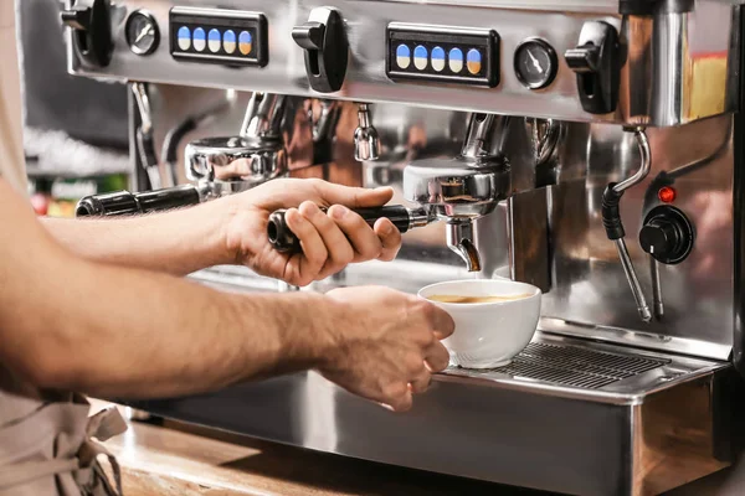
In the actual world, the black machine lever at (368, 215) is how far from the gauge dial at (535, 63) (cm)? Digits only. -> 21
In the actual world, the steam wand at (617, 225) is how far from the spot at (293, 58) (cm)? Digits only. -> 35
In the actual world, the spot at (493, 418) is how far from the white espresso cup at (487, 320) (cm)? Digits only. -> 9
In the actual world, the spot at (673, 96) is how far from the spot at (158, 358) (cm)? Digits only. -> 50
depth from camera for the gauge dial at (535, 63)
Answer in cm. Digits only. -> 174
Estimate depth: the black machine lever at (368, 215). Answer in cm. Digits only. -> 183
